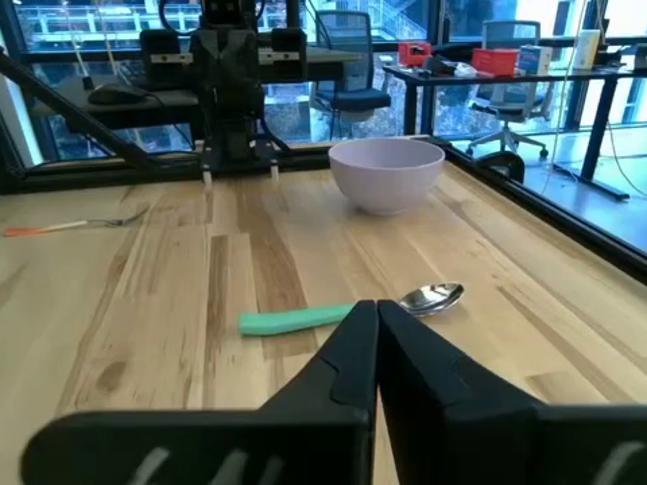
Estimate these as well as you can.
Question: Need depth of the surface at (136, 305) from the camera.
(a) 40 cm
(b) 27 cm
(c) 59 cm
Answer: a

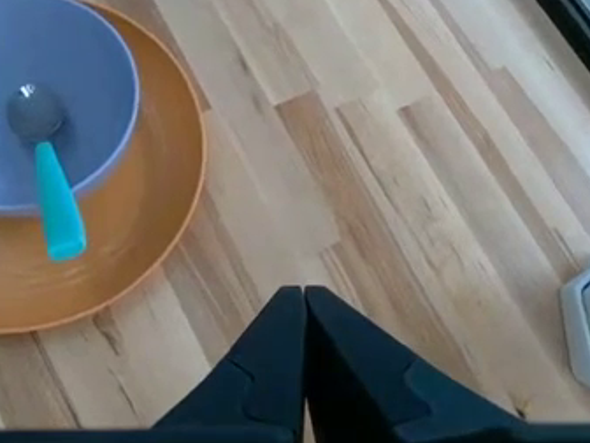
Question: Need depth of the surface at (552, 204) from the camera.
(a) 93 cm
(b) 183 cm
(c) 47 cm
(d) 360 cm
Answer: c

